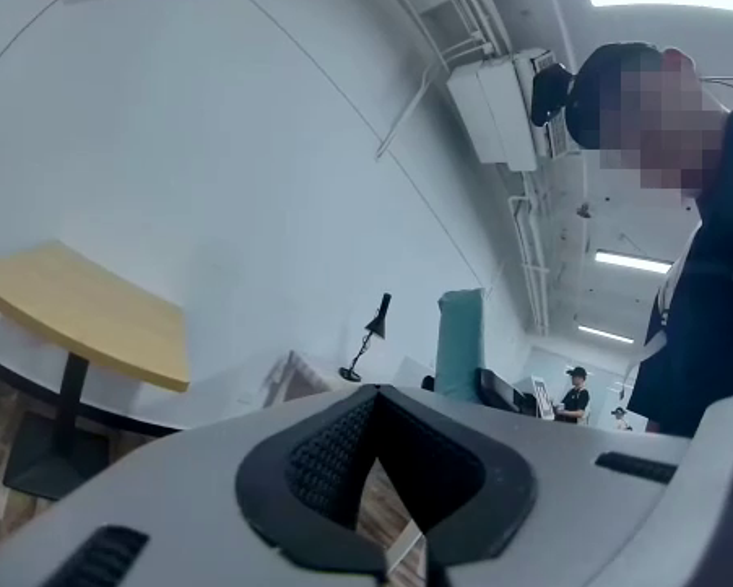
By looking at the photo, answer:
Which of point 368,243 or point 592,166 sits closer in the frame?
point 368,243

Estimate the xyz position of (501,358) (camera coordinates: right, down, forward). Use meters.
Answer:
(2.681, 1.359, 4.538)

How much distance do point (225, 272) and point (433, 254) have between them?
1.644 m

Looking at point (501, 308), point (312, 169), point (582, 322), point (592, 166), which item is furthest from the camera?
point (582, 322)

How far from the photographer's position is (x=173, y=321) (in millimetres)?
797

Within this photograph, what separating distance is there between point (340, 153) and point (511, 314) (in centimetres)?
439.1

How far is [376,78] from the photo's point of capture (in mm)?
1237

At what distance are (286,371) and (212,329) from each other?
447 mm

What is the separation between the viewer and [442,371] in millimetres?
277

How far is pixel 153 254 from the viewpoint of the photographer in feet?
2.785

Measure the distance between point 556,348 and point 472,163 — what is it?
548.6 centimetres

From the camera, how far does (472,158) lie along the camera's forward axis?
2.202 m

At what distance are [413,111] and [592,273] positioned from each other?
464.5 centimetres

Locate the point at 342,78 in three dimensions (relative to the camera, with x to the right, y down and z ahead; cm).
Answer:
(-15.3, -123.4, 110.5)

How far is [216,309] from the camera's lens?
3.580ft

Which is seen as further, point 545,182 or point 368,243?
point 545,182

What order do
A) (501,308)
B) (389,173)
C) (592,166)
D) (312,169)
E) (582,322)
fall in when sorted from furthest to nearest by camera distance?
(582,322) → (501,308) → (592,166) → (389,173) → (312,169)

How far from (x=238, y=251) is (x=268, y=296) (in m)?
0.289

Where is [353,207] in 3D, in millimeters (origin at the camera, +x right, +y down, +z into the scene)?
(-82, -526, 1436)

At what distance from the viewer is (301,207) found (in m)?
1.226

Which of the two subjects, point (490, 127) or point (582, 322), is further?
point (582, 322)

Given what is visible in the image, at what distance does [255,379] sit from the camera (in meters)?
1.320

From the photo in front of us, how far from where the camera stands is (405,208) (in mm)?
1727
